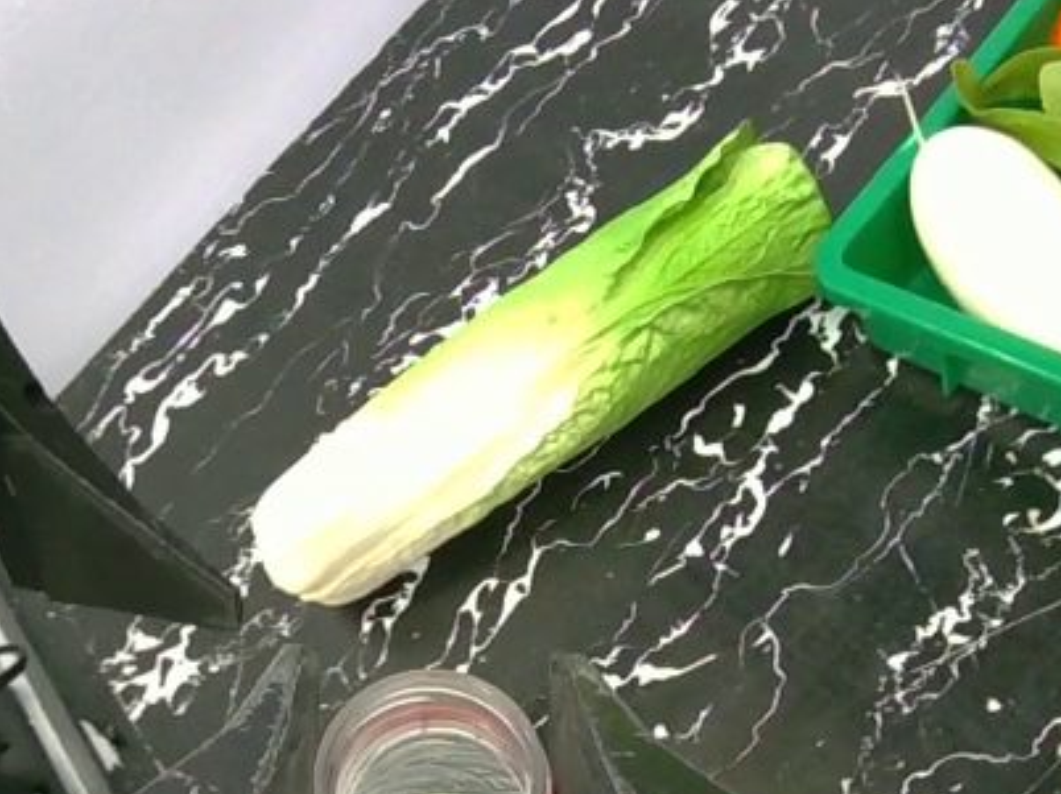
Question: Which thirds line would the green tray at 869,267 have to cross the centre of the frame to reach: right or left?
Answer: left

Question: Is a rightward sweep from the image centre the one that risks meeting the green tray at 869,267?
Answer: yes

